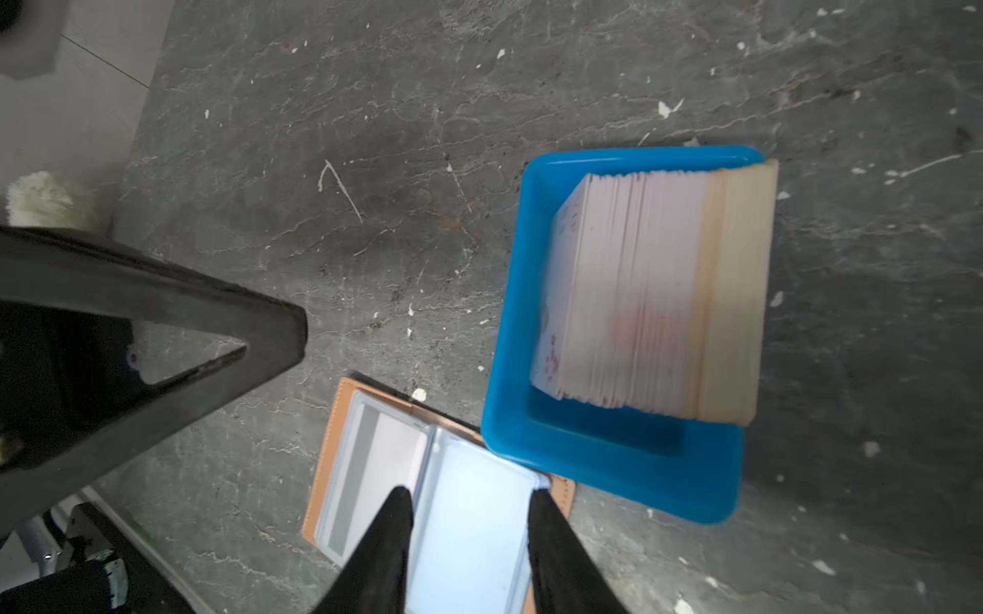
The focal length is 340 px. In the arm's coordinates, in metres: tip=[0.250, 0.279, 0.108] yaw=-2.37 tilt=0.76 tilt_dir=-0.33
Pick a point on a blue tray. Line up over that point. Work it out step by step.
Blue tray: at (663, 461)
Where the gripper would land: (529, 460)
Gap right in the image ≈ 0.054 m
Gap up in the image ≈ -0.002 m
Image right, in the arm's axes = (cos(yaw), sin(yaw)) = (cos(-2.37), sin(-2.37)) = (-0.717, -0.697)
Image up, in the arm's axes = (-sin(yaw), cos(yaw)) = (0.697, -0.717)
Move = gap right × image right + gap up × image up = 0.054 × (-0.717, -0.697) + (-0.002) × (0.697, -0.717) = (-0.040, -0.036) m
New position = tip + move = (0.250, 0.279) + (-0.040, -0.036) = (0.210, 0.243) m
Length of the move = √((-0.040)² + (-0.036)²) = 0.054 m
Lined up before the move (within 0.02 m)? 0.054 ≥ 0.02, so no
